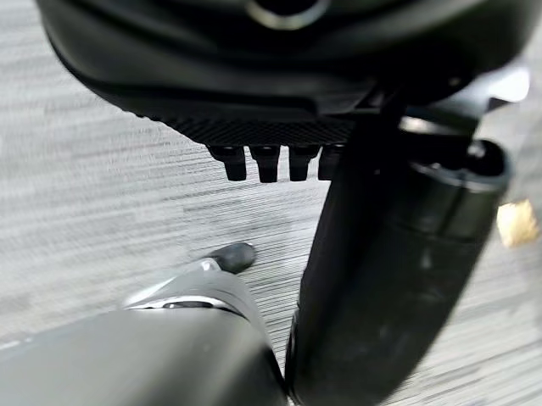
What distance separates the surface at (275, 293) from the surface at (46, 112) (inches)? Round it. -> 26 inches
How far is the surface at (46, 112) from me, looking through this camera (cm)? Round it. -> 62 centimetres
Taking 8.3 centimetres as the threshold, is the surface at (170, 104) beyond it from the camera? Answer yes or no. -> No
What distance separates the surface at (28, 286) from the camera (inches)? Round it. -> 22 inches
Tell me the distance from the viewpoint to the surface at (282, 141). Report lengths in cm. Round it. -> 9 centimetres
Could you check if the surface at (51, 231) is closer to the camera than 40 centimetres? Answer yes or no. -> No
